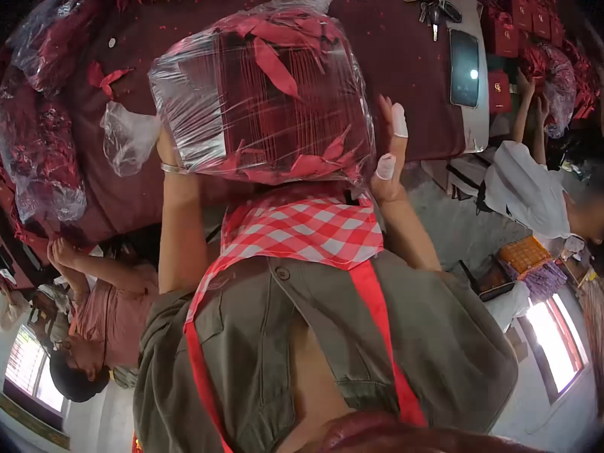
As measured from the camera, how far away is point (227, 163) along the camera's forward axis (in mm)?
252

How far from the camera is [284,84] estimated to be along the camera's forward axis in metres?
0.204

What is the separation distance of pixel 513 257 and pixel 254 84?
97.65 inches

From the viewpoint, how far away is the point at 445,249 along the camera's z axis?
171.5 centimetres

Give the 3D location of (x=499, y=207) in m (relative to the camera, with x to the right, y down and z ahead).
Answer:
(0.764, -0.077, 0.652)

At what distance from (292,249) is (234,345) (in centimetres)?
8.7

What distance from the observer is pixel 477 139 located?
383 millimetres

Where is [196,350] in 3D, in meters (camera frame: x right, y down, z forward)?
(-0.085, 0.100, 0.153)

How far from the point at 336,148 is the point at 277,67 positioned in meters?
0.115

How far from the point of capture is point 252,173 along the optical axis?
27.3cm

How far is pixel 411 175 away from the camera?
1.291 m

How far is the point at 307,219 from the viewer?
0.243m

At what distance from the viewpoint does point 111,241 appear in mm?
723

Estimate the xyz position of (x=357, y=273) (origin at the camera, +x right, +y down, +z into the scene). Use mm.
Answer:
(44, 37, 179)

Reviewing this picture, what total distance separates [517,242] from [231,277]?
251.3 centimetres

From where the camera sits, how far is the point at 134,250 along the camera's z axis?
0.728m
